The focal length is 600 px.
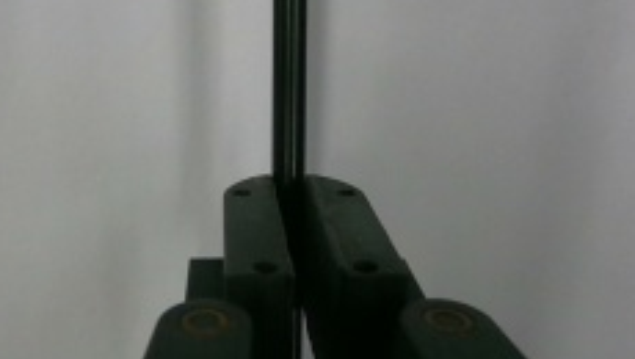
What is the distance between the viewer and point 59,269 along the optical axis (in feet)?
0.44

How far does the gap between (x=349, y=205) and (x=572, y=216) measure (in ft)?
0.26

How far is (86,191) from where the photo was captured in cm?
13.3

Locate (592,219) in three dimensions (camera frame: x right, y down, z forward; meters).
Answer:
(0.063, 0.009, 0.149)

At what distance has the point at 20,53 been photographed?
128mm

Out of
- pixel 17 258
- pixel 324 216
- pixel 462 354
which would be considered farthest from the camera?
pixel 17 258

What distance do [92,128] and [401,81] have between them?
71 mm

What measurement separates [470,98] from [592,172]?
3.4 cm

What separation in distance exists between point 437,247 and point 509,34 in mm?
51

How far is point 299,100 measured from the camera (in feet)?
0.31

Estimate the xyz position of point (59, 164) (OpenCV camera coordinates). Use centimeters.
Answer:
(-5.9, -0.4, 13.2)

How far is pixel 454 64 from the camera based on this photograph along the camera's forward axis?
0.14m

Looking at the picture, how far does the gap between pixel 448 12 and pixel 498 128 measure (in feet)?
0.09

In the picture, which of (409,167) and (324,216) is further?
(409,167)

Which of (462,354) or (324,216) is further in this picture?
(324,216)

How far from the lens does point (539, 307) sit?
0.491 ft

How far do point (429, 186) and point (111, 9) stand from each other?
0.271 ft

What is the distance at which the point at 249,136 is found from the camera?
0.14 metres

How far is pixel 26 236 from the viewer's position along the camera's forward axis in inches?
5.21

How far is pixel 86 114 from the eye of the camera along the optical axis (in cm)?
13.1

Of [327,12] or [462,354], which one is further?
[327,12]

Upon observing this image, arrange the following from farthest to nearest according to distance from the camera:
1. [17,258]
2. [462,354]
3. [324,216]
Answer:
1. [17,258]
2. [324,216]
3. [462,354]

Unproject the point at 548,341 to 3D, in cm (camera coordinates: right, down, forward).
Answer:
(5.5, 3.9, 15.1)
